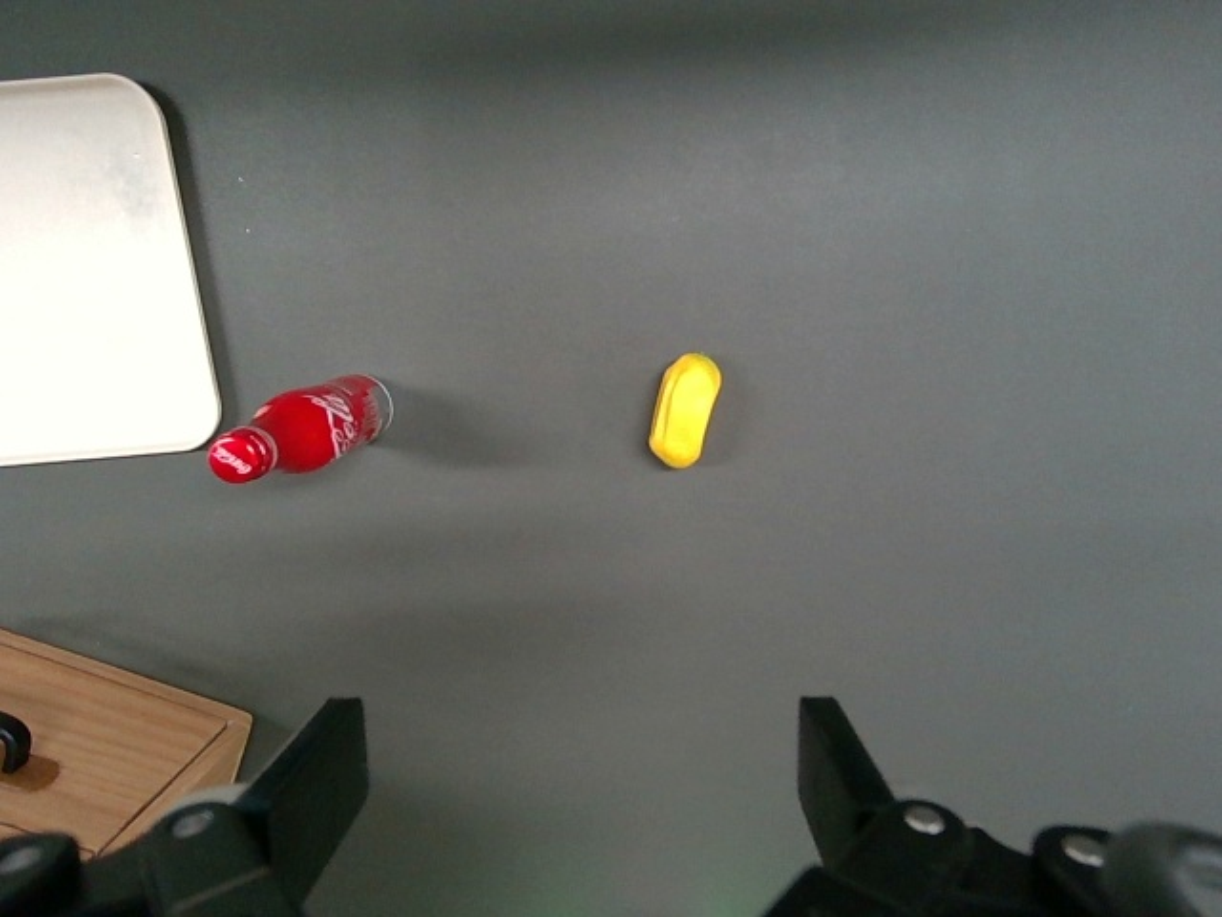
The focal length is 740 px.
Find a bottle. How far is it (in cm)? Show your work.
Pixel: (302, 428)
Endpoints: (289, 393), (310, 470)
Apparent size = √((310 − 289)² + (470 − 393)²) = 80 px
True size ≈ 5.0 cm
Depth = focal length × true size / apparent size = 740 × 5.0 / 80 = 46.2 cm
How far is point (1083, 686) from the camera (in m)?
0.616
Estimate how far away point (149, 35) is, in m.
0.508
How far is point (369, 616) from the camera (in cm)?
59.8
